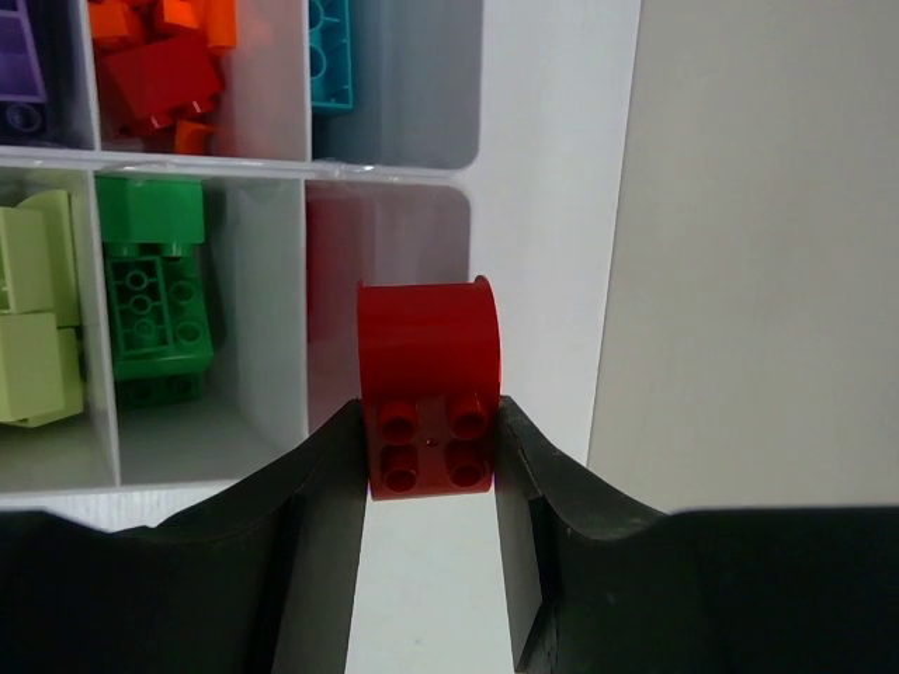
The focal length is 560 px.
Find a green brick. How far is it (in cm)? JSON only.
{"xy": [25, 291], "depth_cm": 16.8}
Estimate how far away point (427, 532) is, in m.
0.369
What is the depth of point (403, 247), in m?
0.200
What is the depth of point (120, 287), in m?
0.182
